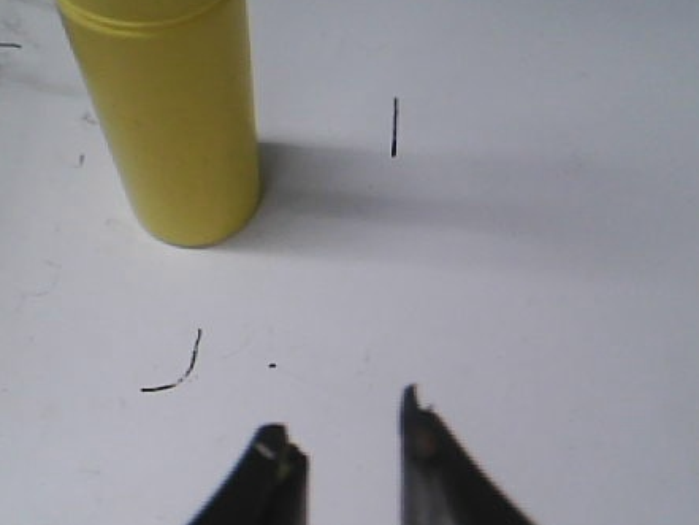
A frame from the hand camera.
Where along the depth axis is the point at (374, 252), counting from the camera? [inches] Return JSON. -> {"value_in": 14.6}
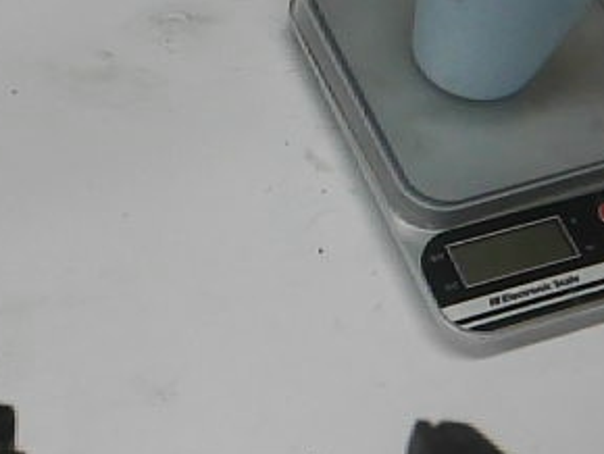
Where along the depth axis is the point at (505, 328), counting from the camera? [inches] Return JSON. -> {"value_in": 16.5}
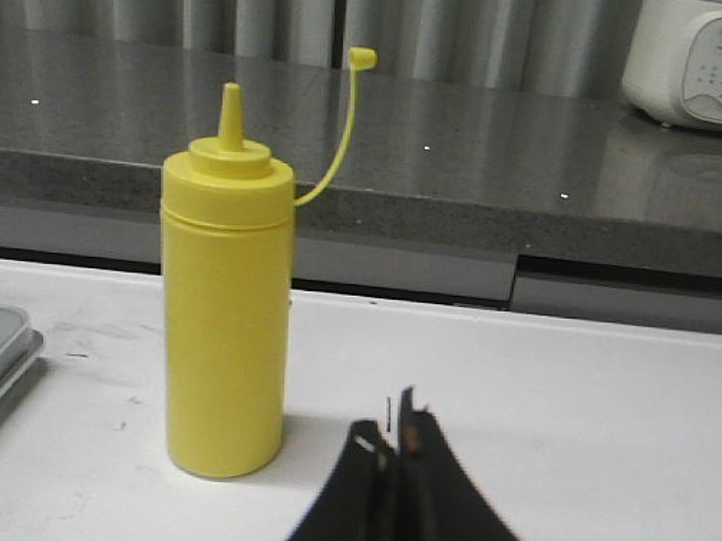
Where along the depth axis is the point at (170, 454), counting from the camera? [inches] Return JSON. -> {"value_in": 15.1}
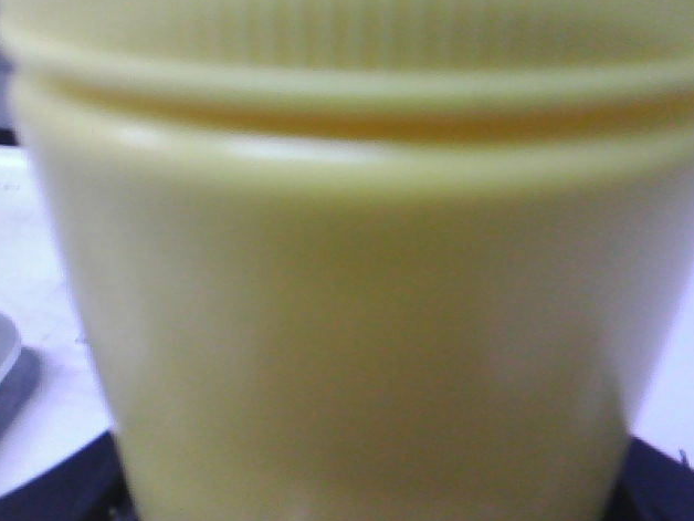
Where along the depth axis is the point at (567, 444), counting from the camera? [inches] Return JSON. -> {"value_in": 4.8}
